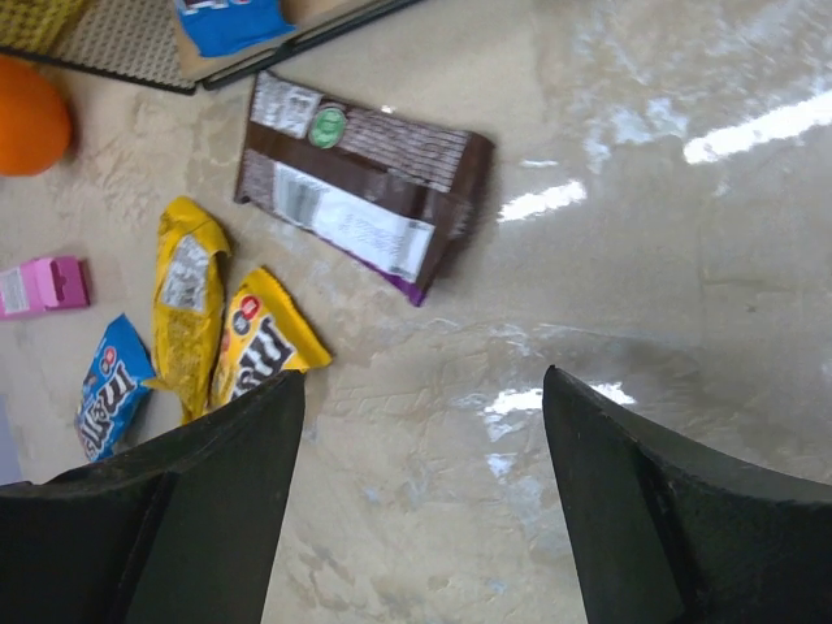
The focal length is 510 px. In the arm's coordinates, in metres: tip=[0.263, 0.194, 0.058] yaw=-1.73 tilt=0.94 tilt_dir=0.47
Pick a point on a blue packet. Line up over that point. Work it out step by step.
Blue packet: pixel (224, 26)
Where the gripper would land: (506, 351)
Gap right in the image ≈ -0.114 m
Gap up in the image ≈ 0.126 m
Image right, in the arm's axes = (cos(yaw), sin(yaw)) = (cos(-1.73), sin(-1.73)) = (-0.159, -0.987)
Image up, in the arm's axes = (-sin(yaw), cos(yaw)) = (0.987, -0.159)
Move = gap right · image right + gap up · image up = -0.114 · (-0.159, -0.987) + 0.126 · (0.987, -0.159) = (0.142, 0.092) m
Goal = tip + move = (0.263, 0.194) + (0.142, 0.092) = (0.405, 0.286) m
Distance to move = √(0.142² + 0.092²) = 0.169 m
Already lined up (within 0.02 m)? 0.169 ≥ 0.02, so no
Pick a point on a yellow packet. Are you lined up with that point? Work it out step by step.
Yellow packet: pixel (189, 295)
Where the gripper would land: (506, 351)
Gap right in the image ≈ -0.174 m
Gap up in the image ≈ 0.011 m
Image right, in the arm's axes = (cos(yaw), sin(yaw)) = (cos(-1.73), sin(-1.73)) = (-0.159, -0.987)
Image up, in the arm's axes = (-sin(yaw), cos(yaw)) = (0.987, -0.159)
Move = gap right · image right + gap up · image up = -0.174 · (-0.159, -0.987) + 0.011 · (0.987, -0.159) = (0.039, 0.170) m
Goal = tip + move = (0.263, 0.194) + (0.039, 0.170) = (0.302, 0.364) m
Distance to move = √(0.039² + 0.170²) = 0.174 m
Lined up (within 0.02 m)? 0.174 ≥ 0.02, so no
